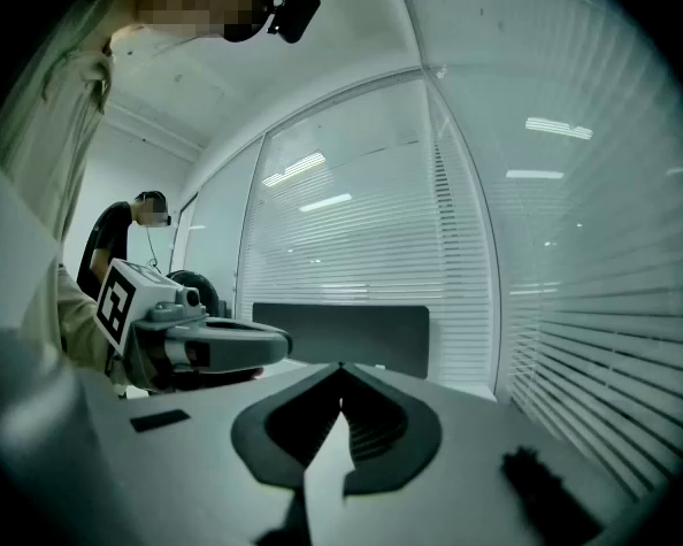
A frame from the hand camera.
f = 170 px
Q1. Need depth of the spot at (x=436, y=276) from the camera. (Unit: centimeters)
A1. Estimated at 53.6 cm.

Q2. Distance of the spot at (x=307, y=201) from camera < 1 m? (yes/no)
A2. yes

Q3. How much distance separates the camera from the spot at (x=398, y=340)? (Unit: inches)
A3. About 20.0 in.

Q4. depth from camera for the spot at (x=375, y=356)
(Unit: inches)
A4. Somewhere near 20.9 in.

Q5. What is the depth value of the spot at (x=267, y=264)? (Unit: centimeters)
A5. That's 85.0 cm.

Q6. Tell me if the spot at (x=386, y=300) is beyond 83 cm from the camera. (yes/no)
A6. no

